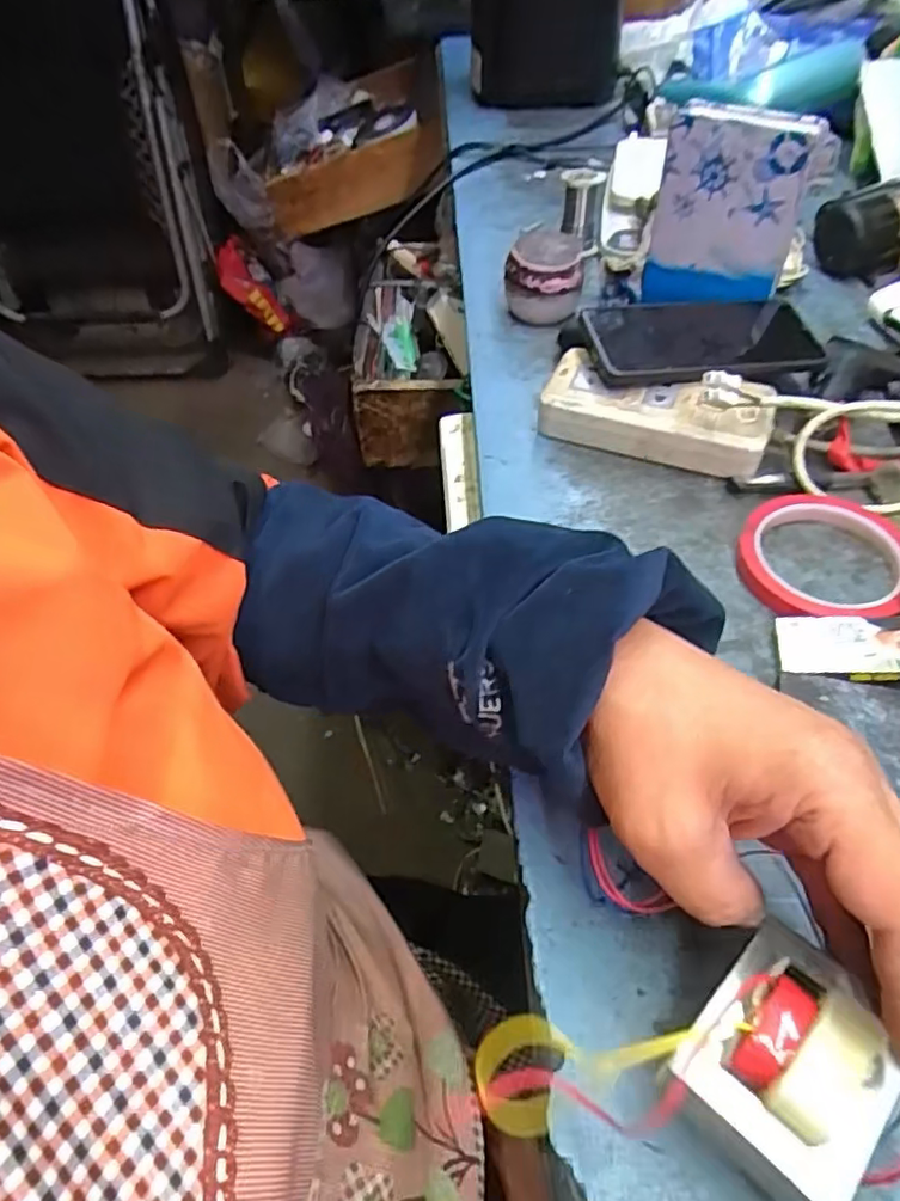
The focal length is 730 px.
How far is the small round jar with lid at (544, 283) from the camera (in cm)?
60.0
